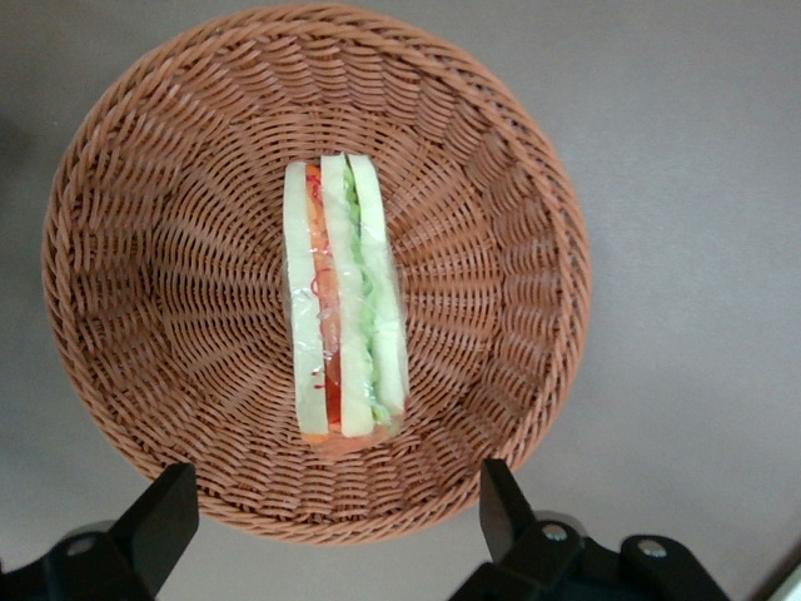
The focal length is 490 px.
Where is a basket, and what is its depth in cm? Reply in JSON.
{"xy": [163, 251], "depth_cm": 29.5}
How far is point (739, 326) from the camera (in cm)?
30.8
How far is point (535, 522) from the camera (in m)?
0.113
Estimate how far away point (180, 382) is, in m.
0.311
